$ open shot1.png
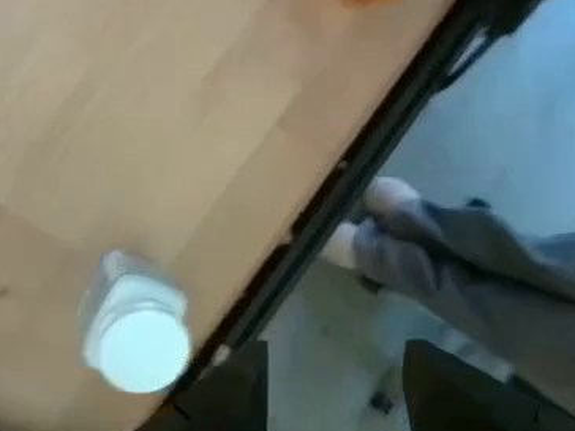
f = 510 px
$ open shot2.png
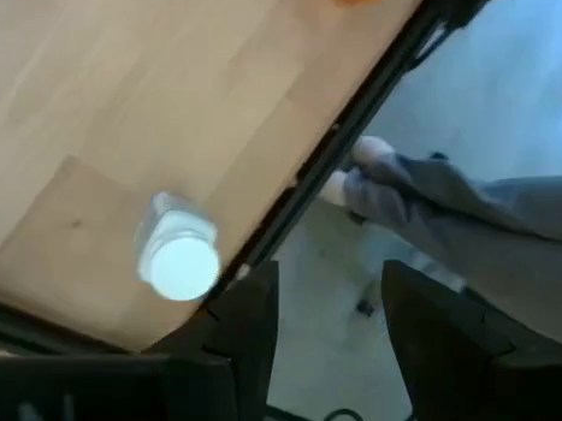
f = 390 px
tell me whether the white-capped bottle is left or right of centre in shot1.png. Left
